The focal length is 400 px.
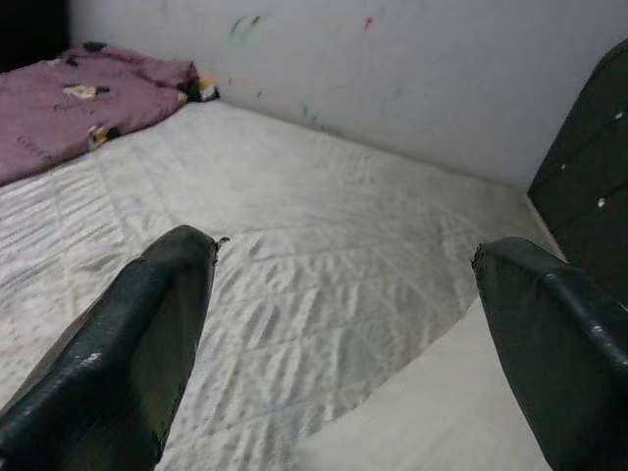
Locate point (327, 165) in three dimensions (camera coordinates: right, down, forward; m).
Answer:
(0.043, -0.200, 1.184)

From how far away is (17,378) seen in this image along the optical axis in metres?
0.46

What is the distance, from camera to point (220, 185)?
0.94 m

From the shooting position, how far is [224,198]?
0.90 m

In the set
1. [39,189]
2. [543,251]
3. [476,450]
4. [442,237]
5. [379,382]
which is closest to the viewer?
[543,251]

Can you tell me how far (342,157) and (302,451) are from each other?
38.25 inches

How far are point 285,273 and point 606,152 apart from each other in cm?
83.6

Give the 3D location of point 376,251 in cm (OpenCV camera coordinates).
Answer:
(13.4, 3.9, 84.9)

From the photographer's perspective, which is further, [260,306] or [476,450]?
[260,306]

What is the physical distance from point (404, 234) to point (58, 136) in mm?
836

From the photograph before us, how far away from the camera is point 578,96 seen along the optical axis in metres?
1.18

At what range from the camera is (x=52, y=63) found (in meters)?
1.33

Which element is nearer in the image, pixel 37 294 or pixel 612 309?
pixel 612 309

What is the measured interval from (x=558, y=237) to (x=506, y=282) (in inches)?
45.04

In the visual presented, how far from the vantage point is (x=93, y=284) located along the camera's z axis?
0.61 meters

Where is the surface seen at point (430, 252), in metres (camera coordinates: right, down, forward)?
(0.261, 0.043, 0.891)

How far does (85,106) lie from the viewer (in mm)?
1103

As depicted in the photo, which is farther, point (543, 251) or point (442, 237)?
point (442, 237)

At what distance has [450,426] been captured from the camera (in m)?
0.38

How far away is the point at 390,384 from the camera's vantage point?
0.47 meters

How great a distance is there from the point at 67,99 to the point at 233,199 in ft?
2.04

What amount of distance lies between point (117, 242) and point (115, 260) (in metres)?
0.05

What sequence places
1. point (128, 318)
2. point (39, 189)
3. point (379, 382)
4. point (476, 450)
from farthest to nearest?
point (39, 189) > point (379, 382) > point (476, 450) > point (128, 318)
